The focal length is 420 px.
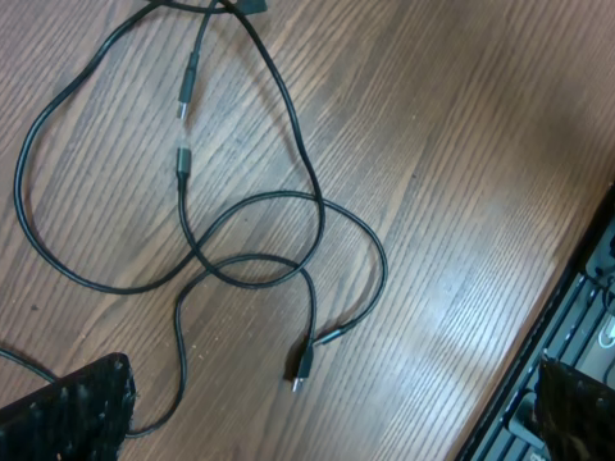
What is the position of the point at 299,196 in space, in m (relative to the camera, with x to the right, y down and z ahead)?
(-0.007, -0.030, 0.375)

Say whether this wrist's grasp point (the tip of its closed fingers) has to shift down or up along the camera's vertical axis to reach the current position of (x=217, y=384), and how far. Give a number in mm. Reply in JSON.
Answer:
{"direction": "down", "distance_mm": 103}

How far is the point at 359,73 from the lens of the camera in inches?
14.86

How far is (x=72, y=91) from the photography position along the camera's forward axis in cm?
34.5

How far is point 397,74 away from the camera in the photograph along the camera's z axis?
38.3 cm

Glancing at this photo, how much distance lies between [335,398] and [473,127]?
0.29 meters

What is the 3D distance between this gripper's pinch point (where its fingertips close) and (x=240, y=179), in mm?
291

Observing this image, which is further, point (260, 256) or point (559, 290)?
point (559, 290)

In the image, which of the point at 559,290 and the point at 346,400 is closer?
the point at 346,400

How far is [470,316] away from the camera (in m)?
0.41

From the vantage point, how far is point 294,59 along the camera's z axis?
1.210ft

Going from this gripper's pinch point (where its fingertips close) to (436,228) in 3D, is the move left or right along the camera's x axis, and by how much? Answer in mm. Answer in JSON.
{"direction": "right", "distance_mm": 118}

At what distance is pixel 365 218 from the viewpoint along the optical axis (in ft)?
1.26

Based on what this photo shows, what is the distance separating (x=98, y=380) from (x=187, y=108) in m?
0.31

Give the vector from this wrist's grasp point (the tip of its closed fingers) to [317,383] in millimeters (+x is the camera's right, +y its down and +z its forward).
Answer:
(3, 109, 293)

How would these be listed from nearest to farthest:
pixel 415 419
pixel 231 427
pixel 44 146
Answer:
pixel 44 146 < pixel 231 427 < pixel 415 419

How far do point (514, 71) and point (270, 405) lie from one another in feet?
1.31

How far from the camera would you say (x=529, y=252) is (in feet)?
1.35

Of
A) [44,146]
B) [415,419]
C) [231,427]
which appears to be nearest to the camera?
[44,146]

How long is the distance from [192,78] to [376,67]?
162 mm

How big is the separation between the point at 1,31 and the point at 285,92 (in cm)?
21.9

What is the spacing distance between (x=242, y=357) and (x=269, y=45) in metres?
0.28

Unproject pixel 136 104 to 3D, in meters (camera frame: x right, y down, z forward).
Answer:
(-0.140, -0.104, 0.353)

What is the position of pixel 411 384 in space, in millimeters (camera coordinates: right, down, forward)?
(103, 152, 402)

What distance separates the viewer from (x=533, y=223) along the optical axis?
1.349 feet

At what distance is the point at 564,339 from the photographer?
0.41 m
